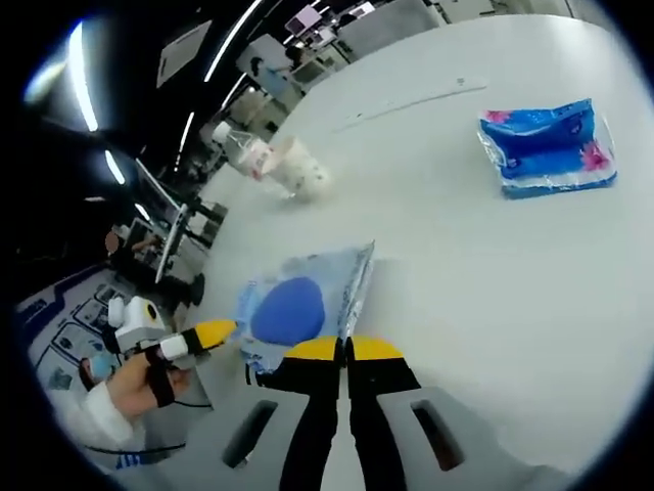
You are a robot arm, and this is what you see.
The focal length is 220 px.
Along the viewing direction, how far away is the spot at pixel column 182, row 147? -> 154.3 inches
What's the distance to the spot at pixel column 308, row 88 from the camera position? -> 92.0 inches
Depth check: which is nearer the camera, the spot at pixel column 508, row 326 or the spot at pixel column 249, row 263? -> the spot at pixel column 508, row 326
